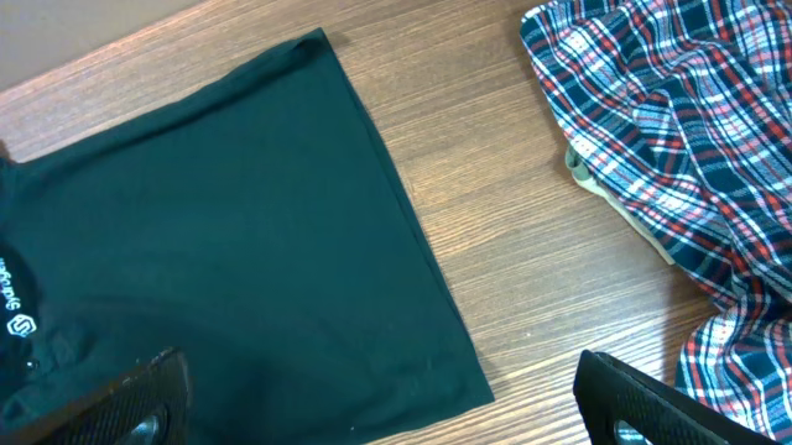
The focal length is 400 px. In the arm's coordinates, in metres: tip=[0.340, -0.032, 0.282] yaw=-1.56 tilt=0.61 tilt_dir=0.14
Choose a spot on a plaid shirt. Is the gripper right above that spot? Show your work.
Plaid shirt: at (663, 72)
Spot straight below the gripper: (420, 312)
Error right in the image ≈ 0.223 m
Error up in the image ≈ 0.217 m
Image right, in the arm's axes = (cos(yaw), sin(yaw)) = (cos(-1.56), sin(-1.56)) = (0.011, -1.000)
Image up, in the arm's axes = (-sin(yaw), cos(yaw)) = (1.000, 0.011)
Move = error right * image right + error up * image up = 0.223 * (0.011, -1.000) + 0.217 * (1.000, 0.011) = (0.219, -0.221) m
New position = tip + move = (0.340, -0.032) + (0.219, -0.221) = (0.559, -0.253) m
Length of the move = sqrt(0.219^2 + (-0.221)^2) = 0.311 m
Lined up (within 0.02 m)? 0.311 >= 0.02, so no
